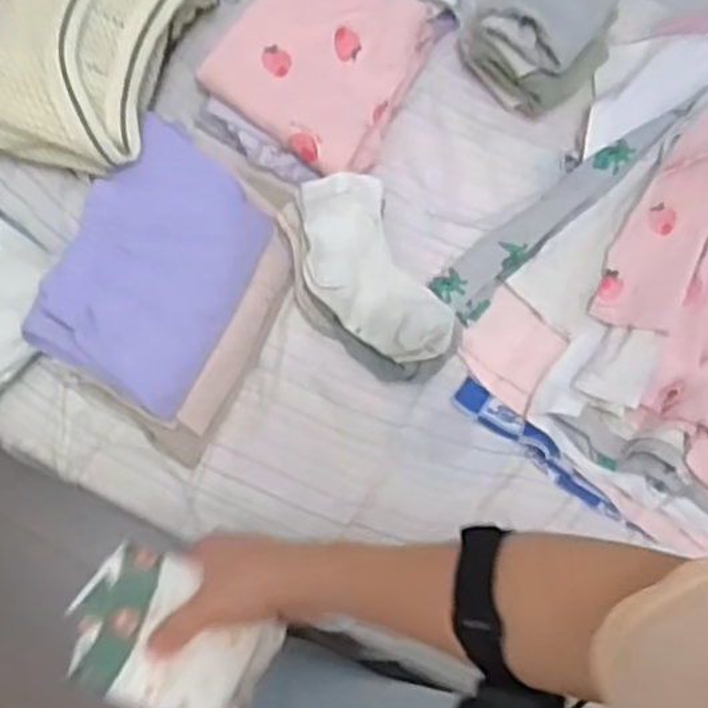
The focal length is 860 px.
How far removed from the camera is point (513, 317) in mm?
789

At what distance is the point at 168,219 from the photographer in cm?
70.9

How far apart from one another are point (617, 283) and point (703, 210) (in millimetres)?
95

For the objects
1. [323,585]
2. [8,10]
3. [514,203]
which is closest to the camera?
[323,585]

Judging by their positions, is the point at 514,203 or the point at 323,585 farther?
the point at 514,203

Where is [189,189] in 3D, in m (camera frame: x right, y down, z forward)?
(-0.135, -0.130, 0.712)

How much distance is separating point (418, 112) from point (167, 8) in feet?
0.797

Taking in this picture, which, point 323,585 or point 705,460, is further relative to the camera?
point 705,460

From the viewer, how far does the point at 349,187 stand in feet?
2.409

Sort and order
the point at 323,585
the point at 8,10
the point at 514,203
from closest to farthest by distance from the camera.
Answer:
the point at 323,585 < the point at 8,10 < the point at 514,203

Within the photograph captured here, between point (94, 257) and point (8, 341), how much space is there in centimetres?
10.3

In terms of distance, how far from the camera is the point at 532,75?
2.571ft

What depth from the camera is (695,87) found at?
82.4 cm

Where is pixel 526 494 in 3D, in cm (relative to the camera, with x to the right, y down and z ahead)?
(15.6, 13.1, 78.1)

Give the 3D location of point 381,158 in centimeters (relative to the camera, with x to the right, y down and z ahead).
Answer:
(2.3, -17.6, 82.6)

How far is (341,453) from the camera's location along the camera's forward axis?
0.773 m

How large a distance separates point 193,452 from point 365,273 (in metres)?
0.216

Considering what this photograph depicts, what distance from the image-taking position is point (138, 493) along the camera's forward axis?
752 millimetres

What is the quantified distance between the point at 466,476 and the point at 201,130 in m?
0.394

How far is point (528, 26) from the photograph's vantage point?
29.90 inches

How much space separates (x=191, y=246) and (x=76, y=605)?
1.041 ft

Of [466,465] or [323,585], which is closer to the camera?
[323,585]

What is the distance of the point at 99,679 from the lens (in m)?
0.502
